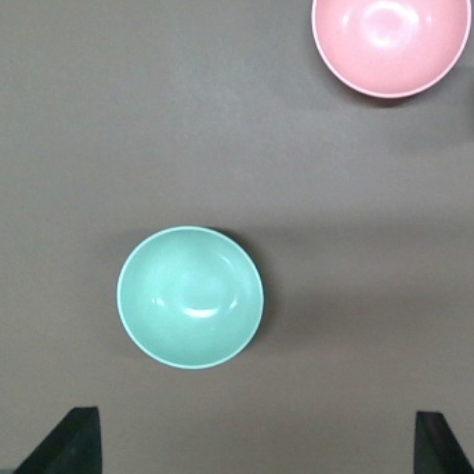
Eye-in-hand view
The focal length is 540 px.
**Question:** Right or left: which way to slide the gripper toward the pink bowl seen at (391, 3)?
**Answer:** right

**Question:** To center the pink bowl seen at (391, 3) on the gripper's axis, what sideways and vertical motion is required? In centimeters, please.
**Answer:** 9.9 to the right / 22.4 up

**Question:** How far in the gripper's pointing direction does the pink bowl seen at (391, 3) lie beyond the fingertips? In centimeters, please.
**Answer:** 34.4

